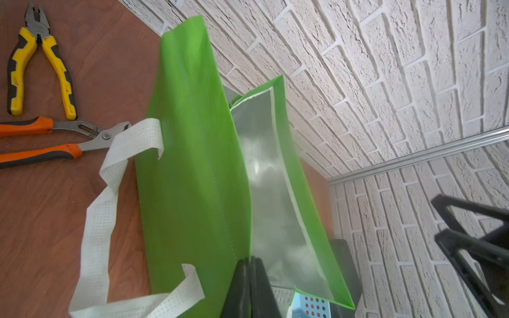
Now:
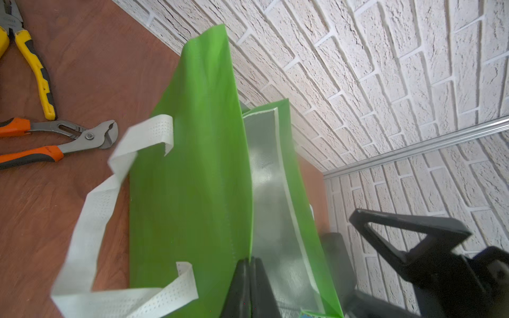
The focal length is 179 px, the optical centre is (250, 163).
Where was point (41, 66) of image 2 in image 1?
[65, 69]
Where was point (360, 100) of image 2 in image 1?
[365, 107]
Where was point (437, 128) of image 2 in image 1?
[442, 136]
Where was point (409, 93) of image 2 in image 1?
[414, 101]
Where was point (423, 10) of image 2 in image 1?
[426, 21]
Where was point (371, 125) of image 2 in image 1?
[376, 132]
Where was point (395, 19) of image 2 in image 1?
[399, 30]
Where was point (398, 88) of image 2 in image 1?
[403, 96]
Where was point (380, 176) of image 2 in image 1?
[384, 183]
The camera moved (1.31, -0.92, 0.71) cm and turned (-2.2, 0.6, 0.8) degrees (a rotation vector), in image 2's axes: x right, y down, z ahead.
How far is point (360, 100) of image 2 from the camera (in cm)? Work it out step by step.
Match in image 1: (365, 107)
Lens distortion: small
With the camera's turn undone = (365, 107) rotated by (2.2, -0.6, -0.8) degrees = (363, 98)
Shift in x = 363 - 360 = 3 px, too small to triangulate
Depth ~ 57.5 cm
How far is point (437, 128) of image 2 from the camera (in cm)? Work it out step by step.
Match in image 1: (442, 136)
Lens distortion: small
With the camera's turn undone = (442, 136) rotated by (2.2, -0.6, -0.8) degrees = (439, 127)
Shift in x = 439 - 437 = 2 px, too small to triangulate
Depth ~ 64.1 cm
